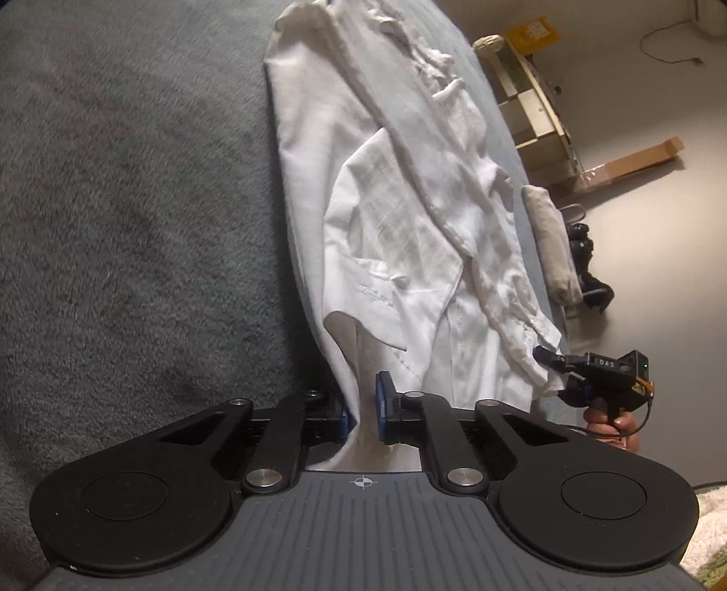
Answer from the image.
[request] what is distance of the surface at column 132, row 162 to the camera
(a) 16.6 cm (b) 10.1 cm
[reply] b
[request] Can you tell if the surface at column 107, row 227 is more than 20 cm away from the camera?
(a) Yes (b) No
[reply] b
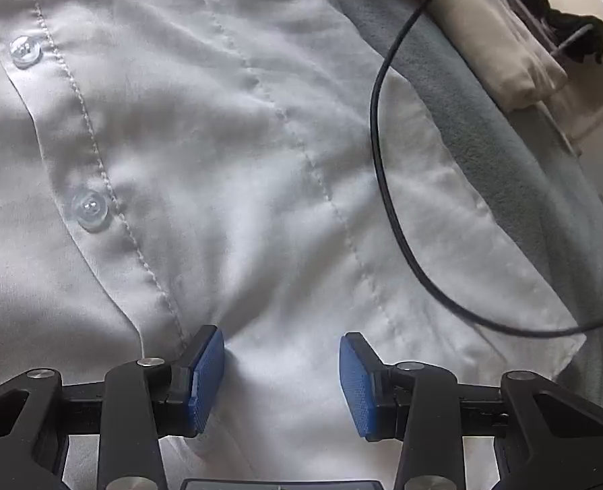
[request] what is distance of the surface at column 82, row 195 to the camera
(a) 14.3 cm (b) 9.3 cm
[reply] a
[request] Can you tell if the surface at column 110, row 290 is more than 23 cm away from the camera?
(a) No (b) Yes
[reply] a
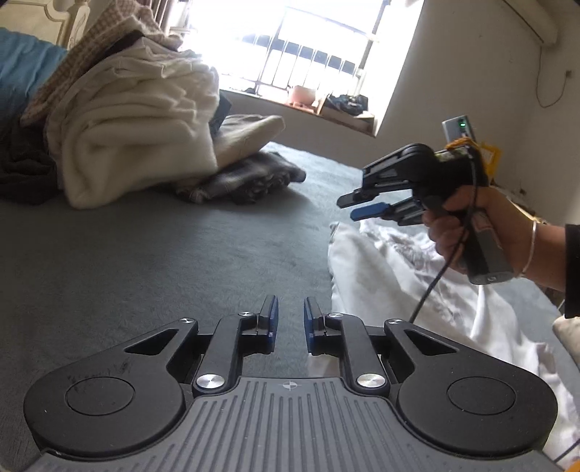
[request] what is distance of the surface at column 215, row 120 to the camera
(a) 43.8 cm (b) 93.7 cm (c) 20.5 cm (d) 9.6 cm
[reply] a
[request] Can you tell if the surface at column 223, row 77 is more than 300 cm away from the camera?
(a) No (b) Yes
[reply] a
